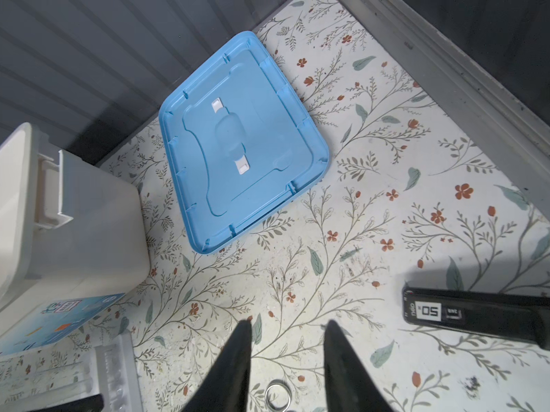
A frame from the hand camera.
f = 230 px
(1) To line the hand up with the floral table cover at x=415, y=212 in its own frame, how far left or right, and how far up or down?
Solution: To center the floral table cover at x=415, y=212 on the tool axis, the gripper moves 14.4 centimetres right and 3.8 centimetres down.
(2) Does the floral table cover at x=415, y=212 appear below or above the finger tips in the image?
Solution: The floral table cover at x=415, y=212 appears above the finger tips in the image.
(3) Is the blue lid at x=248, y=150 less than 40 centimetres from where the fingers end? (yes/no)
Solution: Yes
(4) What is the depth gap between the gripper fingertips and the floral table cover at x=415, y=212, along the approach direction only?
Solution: 15.9 centimetres in the pointing direction.
